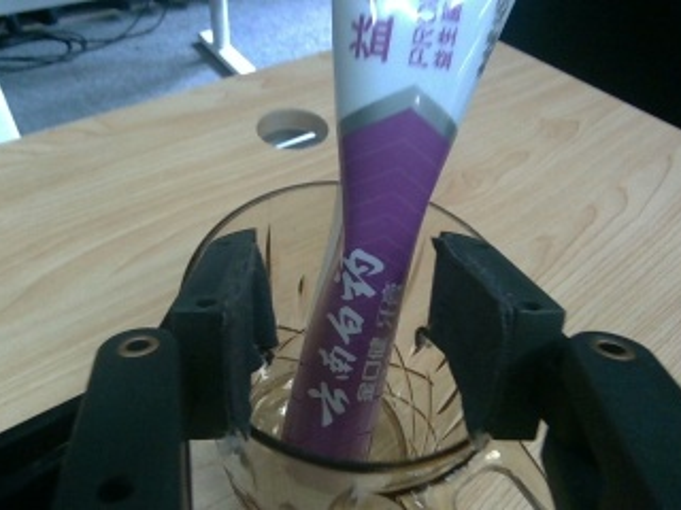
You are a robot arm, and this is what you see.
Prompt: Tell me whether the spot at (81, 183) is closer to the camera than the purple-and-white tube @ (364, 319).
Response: No

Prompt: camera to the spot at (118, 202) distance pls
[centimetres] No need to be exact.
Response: 25 cm

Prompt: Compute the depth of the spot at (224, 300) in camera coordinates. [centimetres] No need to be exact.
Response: 7 cm

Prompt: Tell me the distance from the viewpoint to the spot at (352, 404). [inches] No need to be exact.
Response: 4 in

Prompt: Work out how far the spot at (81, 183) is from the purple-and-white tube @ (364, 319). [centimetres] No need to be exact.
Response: 23 cm

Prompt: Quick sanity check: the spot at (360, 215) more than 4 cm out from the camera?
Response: Yes

